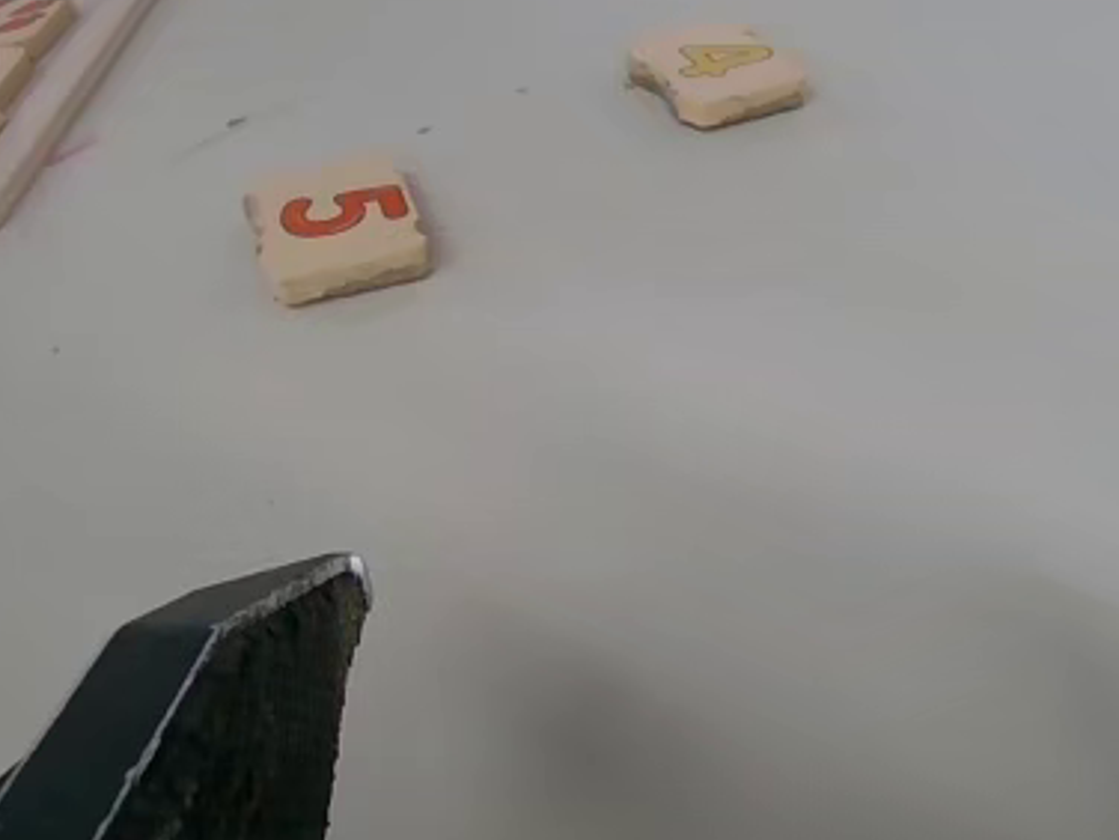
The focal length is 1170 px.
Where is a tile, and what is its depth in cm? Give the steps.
Position in the image: (340, 227)
Edges: (259, 246), (419, 211)
Size in the image = sqrt((419 - 259)**2 + (246 - 211)**2) = 164 px
Actual size ~ 2.6 cm
Distance from the camera = focal length * actual size / size in the image = 1170 * 2.6 / 164 = 18.5 cm
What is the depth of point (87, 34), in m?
0.253
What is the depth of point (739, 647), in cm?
13.2
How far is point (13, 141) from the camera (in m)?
0.219
